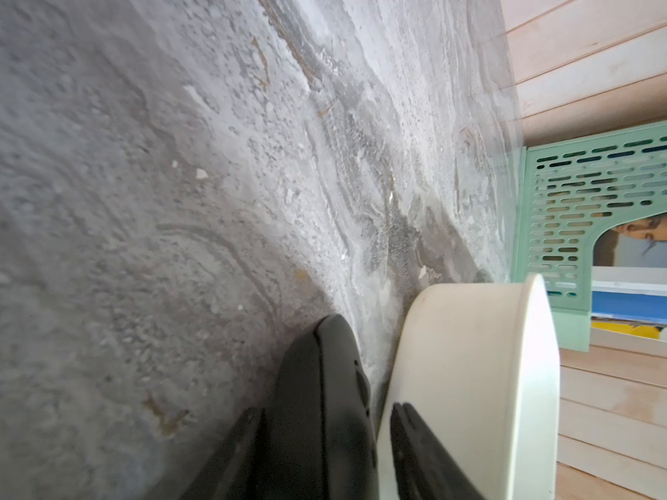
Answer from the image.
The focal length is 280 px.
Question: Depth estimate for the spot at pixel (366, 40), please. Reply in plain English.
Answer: It's 5.8 in away.

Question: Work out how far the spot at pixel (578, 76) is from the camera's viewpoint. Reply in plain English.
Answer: It's roughly 15.8 in from the lens.

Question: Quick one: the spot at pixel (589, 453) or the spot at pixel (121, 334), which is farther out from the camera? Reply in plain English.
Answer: The farther one is the spot at pixel (589, 453).

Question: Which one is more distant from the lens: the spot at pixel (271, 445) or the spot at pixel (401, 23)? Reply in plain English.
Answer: The spot at pixel (401, 23) is the more distant one.

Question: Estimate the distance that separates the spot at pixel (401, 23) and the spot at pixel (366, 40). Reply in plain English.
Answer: Straight line: 1.8 in.

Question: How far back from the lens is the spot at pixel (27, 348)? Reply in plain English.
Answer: Roughly 2.2 in.

